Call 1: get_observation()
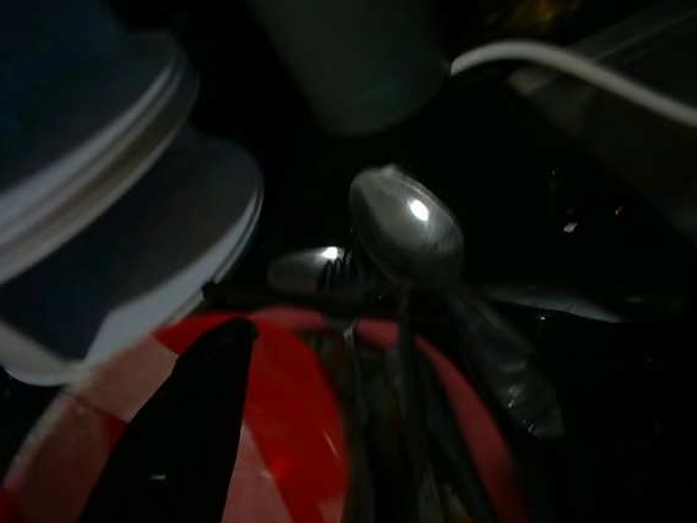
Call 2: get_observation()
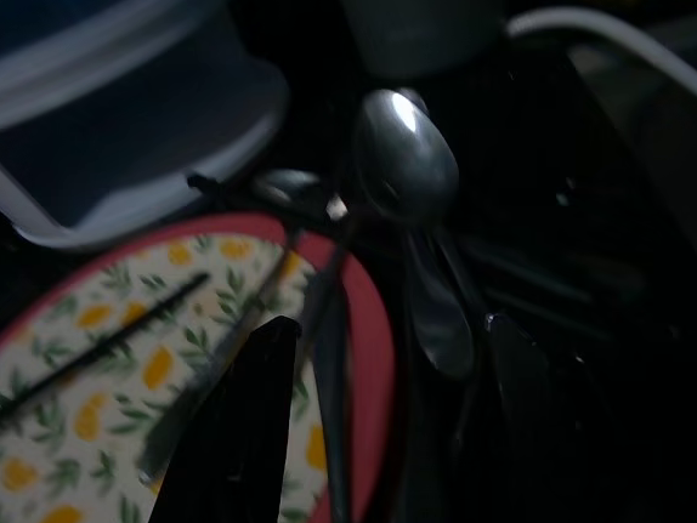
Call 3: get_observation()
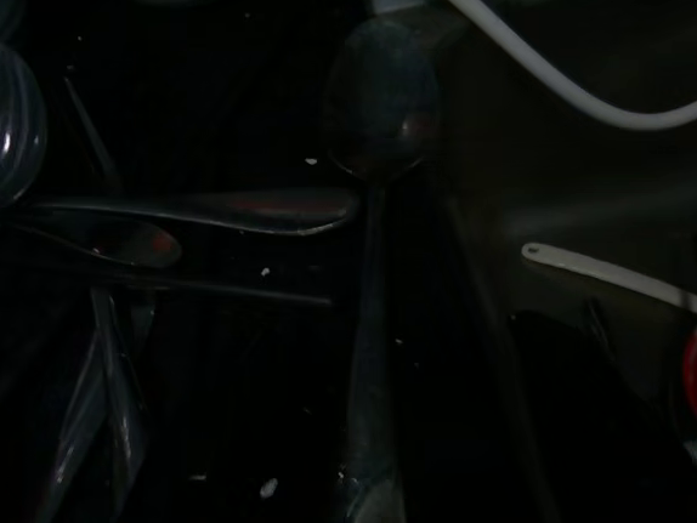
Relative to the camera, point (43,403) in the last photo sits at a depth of 11.5 cm.
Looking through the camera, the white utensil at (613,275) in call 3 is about 35.3 cm away.
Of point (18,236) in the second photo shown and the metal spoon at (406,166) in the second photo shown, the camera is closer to the metal spoon at (406,166) in the second photo shown.
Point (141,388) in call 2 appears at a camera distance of 20.5 cm.
